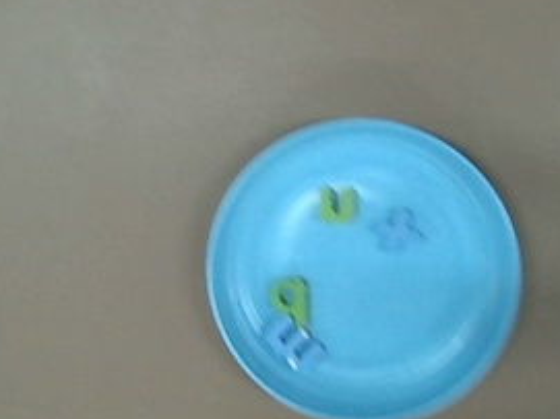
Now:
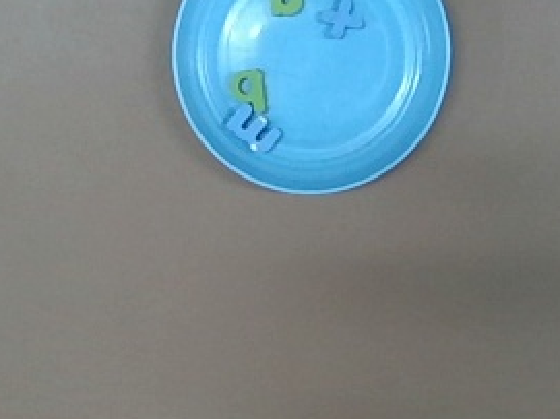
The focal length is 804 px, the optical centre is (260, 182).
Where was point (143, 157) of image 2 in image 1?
[171, 359]
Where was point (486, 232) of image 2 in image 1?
out of view
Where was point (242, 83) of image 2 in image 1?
[284, 292]
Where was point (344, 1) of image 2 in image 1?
[402, 212]
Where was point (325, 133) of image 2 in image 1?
[372, 353]
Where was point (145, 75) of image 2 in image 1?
[180, 272]
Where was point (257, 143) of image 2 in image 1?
[295, 357]
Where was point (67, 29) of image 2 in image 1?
[100, 217]
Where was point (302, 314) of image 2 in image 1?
out of view
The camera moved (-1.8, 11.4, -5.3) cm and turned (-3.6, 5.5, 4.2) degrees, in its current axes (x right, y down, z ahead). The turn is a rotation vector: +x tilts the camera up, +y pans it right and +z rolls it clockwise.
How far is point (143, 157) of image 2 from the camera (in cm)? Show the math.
Match in image 1: (171, 359)
Lens distortion: small
Without the rotation = (171, 359) rotated by (3.6, -5.5, -4.2) degrees = (105, 318)
Disparity in y = 318 - 157 = 161 px
Pixels from centre = 318 - 182 = 136 px
Depth = (focal length * move down - pixels from centre * move ahead) / disparity = (804 * 11.4 - 136 * (-5.3)) / 161 = (9165.6 - (-720.8)) / 161 = 9886.4 / 161 = 61.4 cm
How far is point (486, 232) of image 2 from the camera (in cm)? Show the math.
Match in image 1: out of view, so can't triangulate
Depth ~ 61.7 cm
